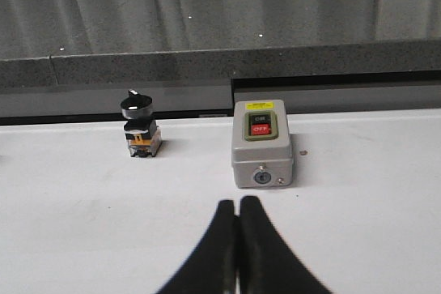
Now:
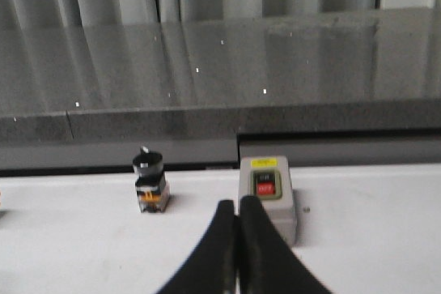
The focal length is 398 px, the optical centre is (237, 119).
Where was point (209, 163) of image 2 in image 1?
[202, 110]
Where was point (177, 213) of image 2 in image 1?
[169, 157]
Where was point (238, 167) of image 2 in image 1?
[232, 113]
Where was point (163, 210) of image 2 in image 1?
[154, 155]
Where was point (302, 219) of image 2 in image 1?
[299, 161]
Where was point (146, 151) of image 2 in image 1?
[135, 93]
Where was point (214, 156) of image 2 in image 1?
[207, 104]
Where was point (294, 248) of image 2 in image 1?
[290, 189]
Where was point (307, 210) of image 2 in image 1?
[304, 153]
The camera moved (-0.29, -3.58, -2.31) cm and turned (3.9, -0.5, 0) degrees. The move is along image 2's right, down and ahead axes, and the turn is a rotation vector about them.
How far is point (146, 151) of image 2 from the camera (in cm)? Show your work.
In image 1: (135, 93)
Lens distortion: small
Corrected for the turn = (135, 93) rotated by (-3.9, 0.5, 0) degrees = (139, 120)
Disparity in y = 120 − 151 = -31 px
Pixels from centre = 120 − 119 = 1 px
Depth = (focal length × move down − pixels from centre × move ahead) ÷ disparity = (398 × (-3.58) − 1 × (-2.31)) ÷ (-31) = (-1424.84 − (-2.31)) ÷ (-31) = -1422.53 ÷ (-31) = 45.9 cm
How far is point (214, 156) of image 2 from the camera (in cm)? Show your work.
In image 1: (207, 104)
Lens distortion: small
Corrected for the turn = (207, 104) rotated by (-3.9, 0.5, 0) degrees = (210, 131)
Disparity in y = 131 − 156 = -25 px
Pixels from centre = 131 − 119 = 12 px
Depth = (focal length × move down − pixels from centre × move ahead) ÷ disparity = (398 × (-3.58) − 12 × (-2.31)) ÷ (-25) = (-1424.84 − (-27.72)) ÷ (-25) = -1397.12 ÷ (-25) = 55.9 cm
